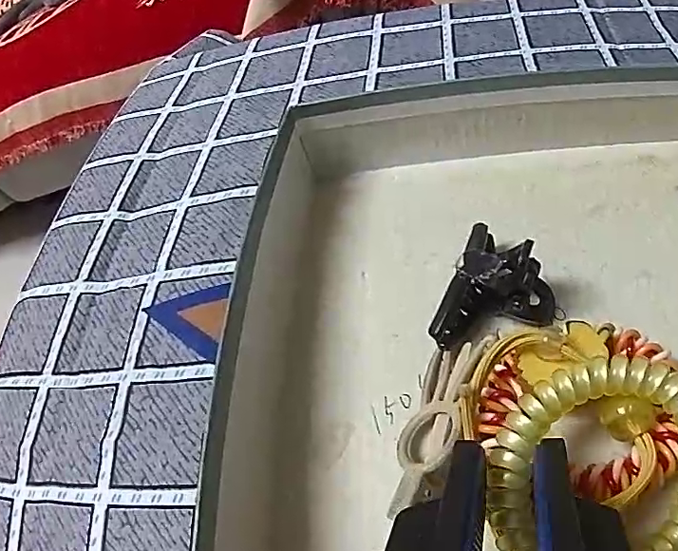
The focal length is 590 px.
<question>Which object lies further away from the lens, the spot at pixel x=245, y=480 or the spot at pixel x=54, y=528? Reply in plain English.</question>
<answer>Probably the spot at pixel x=54, y=528.</answer>
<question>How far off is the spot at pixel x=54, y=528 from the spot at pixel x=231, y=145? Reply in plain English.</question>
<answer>That's roughly 18.3 cm.</answer>
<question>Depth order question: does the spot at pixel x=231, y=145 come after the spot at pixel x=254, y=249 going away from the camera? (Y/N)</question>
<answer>Y</answer>
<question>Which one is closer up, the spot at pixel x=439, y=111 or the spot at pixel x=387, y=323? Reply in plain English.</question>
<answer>The spot at pixel x=387, y=323 is nearer.</answer>
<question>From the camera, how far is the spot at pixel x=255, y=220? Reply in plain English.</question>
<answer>It's about 18.0 cm away.</answer>
